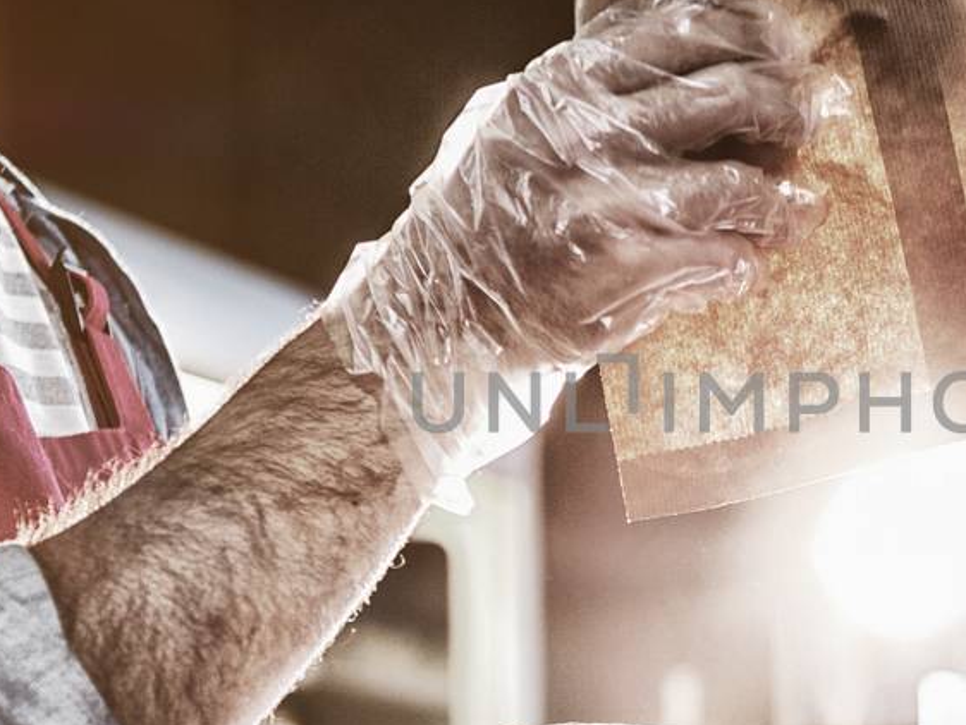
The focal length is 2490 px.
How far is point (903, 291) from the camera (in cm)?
91.6
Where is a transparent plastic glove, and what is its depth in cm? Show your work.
Location: (576, 220)
Edge pixels: (396, 397), (786, 28)
Size in the image = sqrt((786 - 396)**2 + (397 - 28)**2) = 537 px
Physical size ~ 19.0 cm
Depth = focal length * physical size / size in the image = 2490 * 19.0 / 537 = 88.1 cm
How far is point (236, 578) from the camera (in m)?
0.847
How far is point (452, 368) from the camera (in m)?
0.920
